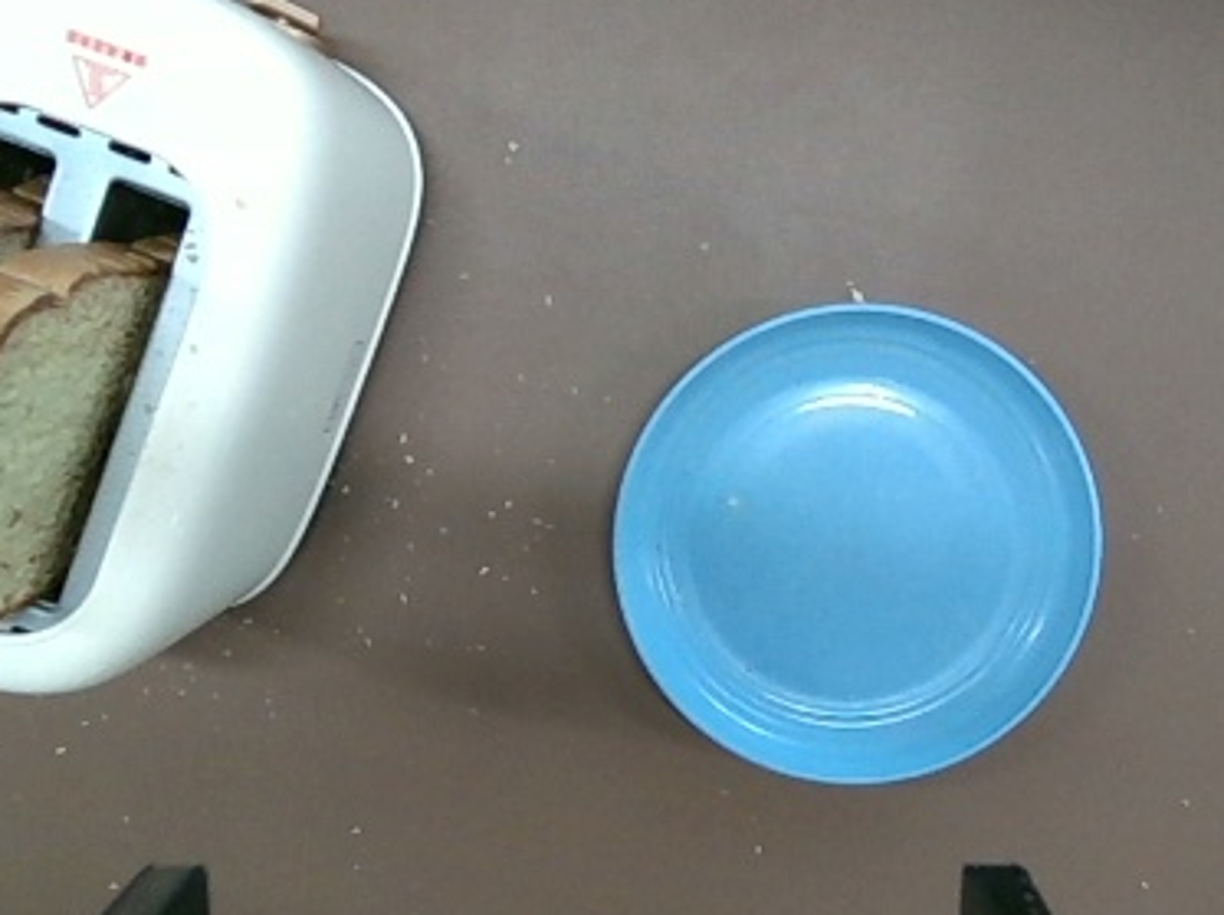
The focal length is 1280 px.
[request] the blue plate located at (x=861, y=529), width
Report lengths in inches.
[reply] 7.8 in
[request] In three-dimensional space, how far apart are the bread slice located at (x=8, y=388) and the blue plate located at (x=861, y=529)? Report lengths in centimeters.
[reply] 33.1 cm
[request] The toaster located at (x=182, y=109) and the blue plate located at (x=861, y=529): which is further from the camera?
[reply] the blue plate
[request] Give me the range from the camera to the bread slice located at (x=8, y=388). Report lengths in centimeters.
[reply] 31.9 cm
